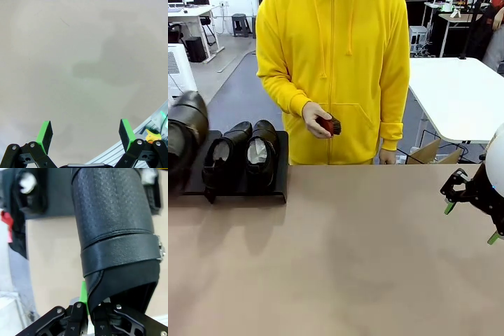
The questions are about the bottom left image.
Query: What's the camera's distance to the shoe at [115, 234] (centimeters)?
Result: 8.9 centimeters
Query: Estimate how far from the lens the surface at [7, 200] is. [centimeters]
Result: 68.6 centimeters
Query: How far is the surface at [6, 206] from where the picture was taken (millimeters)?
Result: 719 millimeters
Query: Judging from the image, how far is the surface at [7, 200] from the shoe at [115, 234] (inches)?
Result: 34.0 inches
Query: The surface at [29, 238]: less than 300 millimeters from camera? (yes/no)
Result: No
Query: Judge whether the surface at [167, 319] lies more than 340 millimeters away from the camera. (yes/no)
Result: Yes
